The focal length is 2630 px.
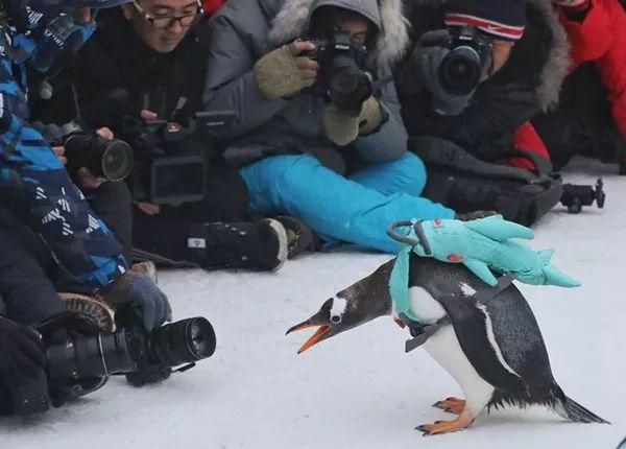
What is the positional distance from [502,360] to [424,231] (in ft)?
0.76

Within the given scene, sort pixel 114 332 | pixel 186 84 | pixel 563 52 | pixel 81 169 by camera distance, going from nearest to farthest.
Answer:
pixel 114 332 → pixel 81 169 → pixel 186 84 → pixel 563 52

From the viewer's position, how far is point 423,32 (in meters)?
7.35

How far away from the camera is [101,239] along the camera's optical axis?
4535mm

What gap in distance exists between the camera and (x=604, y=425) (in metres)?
3.98

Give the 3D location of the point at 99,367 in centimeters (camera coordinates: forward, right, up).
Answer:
(406, -33, -22)

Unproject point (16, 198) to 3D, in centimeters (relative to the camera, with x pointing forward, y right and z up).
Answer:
(442, -50, 4)

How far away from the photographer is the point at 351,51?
6.14m

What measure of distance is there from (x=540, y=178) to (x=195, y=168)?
1639 mm

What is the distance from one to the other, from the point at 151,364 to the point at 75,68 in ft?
4.58

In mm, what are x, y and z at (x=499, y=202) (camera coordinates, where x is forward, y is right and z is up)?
(6902, 489, 59)

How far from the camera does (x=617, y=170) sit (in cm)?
866

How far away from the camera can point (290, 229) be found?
6207 mm

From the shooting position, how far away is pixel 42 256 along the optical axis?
4.62 meters

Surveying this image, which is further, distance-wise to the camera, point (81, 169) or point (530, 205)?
point (530, 205)

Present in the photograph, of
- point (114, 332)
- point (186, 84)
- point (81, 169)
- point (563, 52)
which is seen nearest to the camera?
point (114, 332)

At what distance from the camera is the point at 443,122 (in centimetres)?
744

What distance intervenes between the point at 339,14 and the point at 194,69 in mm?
397

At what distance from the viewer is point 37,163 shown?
4437 mm

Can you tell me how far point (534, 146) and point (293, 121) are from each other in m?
1.54

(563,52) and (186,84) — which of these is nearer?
(186,84)

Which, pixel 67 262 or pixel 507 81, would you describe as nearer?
pixel 67 262

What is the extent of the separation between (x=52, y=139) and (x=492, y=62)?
238 centimetres
